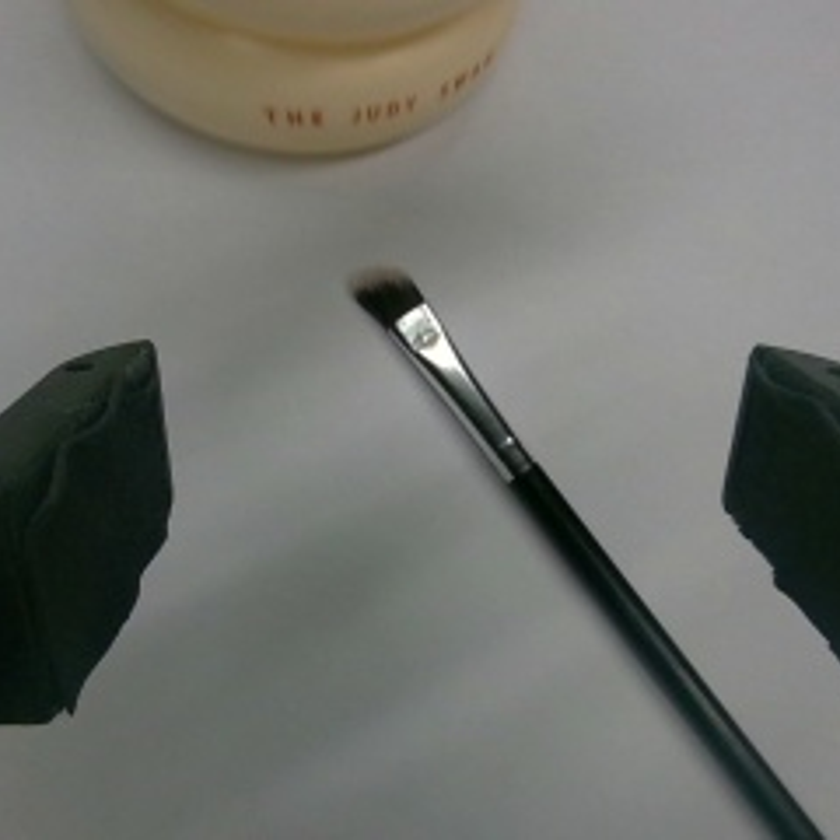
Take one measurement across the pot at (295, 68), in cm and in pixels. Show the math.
Physical span ≈ 7.4 cm
Opposite edges: (120, 78), (477, 78)
Span in pixels = 477 - 120 = 357 px
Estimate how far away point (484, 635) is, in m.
0.15
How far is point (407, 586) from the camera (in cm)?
14.8
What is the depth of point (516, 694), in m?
0.15
